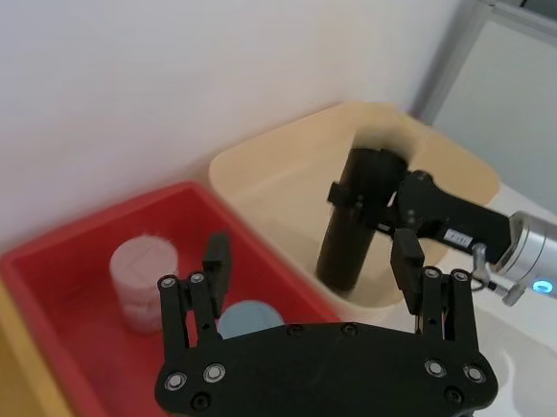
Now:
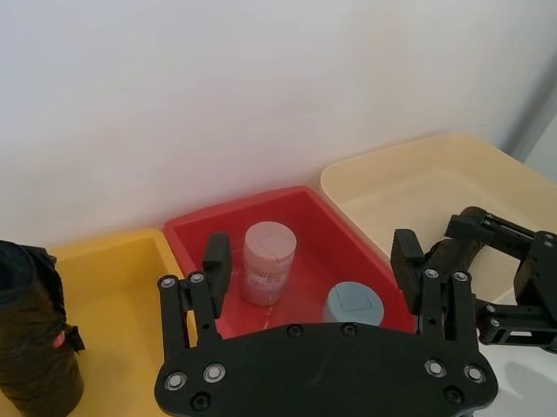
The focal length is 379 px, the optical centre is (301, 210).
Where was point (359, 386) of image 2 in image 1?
on the gripper
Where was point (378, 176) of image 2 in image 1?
[282, 156]
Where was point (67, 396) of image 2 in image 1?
out of view
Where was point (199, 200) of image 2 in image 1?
[48, 220]
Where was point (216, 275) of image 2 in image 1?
on the gripper
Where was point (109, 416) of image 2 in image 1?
out of view
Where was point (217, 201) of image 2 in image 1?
[75, 216]
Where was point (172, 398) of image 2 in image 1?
on the gripper
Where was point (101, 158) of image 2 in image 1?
out of view
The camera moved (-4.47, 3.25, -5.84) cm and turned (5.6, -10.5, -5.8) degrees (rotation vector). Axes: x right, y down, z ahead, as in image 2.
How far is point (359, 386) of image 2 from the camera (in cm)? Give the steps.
Same point in image 1: it moves with the camera, so can't triangulate
Depth ≈ 10.0 cm
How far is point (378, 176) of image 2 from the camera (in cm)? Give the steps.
Same point in image 1: (282, 156)
Lens distortion: small
With the camera's turn undone = (282, 156) rotated by (-5.6, 10.5, 5.8) degrees = (355, 195)
Shift in x = 355 − 378 = -23 px
Pixels from centre = 355 − 301 = 54 px
Depth = (focal length × move right − pixels from centre × move ahead) ÷ shift = (379 × (-4.47) − 54 × (-5.84)) ÷ (-23) = (-1694.13 − (-315.36)) ÷ (-23) = -1378.77 ÷ (-23) = 59.9 cm
